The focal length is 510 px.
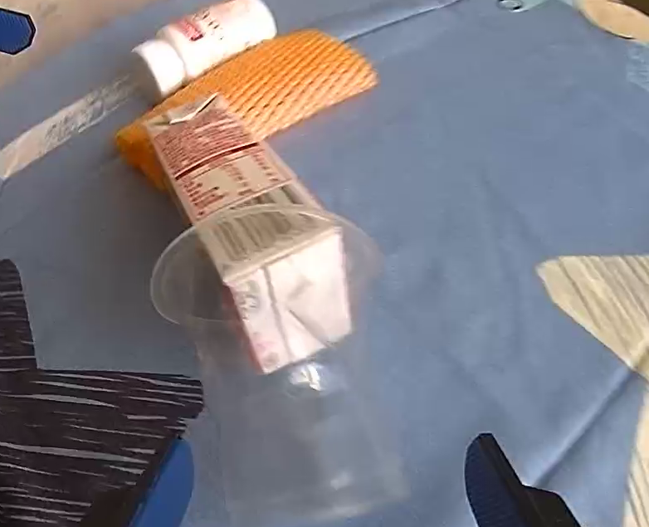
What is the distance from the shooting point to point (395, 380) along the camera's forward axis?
0.189 m

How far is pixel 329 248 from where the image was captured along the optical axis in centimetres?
14.9

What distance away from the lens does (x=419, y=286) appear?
0.704ft

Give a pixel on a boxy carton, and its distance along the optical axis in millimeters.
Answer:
(242,187), 170 millimeters

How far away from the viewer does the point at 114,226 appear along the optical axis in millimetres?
244

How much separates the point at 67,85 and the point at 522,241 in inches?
13.06

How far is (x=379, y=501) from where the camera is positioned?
0.531ft

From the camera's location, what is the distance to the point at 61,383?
193 mm

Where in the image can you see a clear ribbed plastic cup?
[299, 387]

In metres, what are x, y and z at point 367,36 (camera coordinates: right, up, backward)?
(0.030, 0.164, -0.342)

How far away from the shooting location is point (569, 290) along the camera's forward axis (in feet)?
0.689

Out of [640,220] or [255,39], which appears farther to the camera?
[255,39]

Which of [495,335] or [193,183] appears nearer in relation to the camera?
[193,183]

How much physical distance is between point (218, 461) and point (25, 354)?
107 millimetres

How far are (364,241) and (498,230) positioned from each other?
6.4 centimetres

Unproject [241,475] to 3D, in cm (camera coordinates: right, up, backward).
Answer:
(-3.0, -7.5, -17.0)

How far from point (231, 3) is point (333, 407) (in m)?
0.250

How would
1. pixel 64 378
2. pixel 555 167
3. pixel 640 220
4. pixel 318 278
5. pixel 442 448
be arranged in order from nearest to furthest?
pixel 318 278 → pixel 442 448 → pixel 64 378 → pixel 640 220 → pixel 555 167

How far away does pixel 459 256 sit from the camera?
0.732ft
